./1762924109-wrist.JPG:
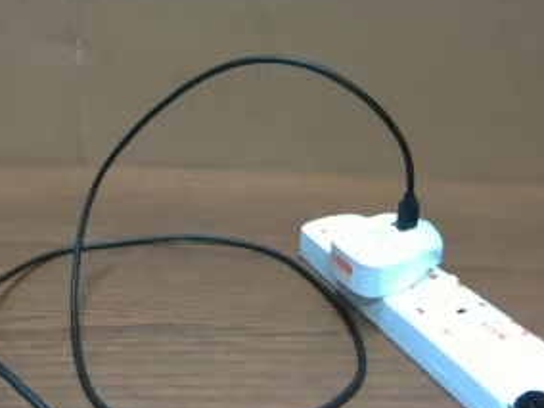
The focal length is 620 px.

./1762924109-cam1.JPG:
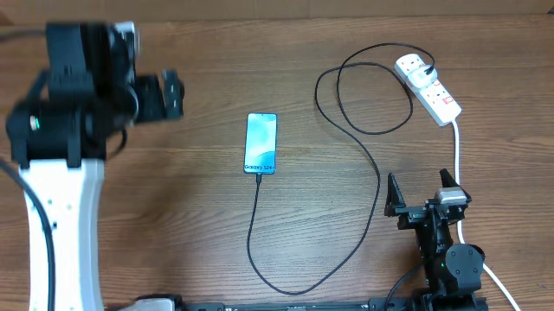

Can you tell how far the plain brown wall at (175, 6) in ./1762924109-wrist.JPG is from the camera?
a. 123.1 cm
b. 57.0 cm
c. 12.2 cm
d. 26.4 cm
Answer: b
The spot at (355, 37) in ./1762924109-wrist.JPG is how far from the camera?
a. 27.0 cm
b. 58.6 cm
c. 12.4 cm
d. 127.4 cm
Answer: b
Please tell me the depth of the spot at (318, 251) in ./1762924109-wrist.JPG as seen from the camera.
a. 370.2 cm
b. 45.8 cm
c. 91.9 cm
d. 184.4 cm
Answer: b
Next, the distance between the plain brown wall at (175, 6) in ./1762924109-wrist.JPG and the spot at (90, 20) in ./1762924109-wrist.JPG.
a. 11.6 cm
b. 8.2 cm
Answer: b
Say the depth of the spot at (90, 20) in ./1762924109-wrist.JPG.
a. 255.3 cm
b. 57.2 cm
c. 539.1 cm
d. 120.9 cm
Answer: b
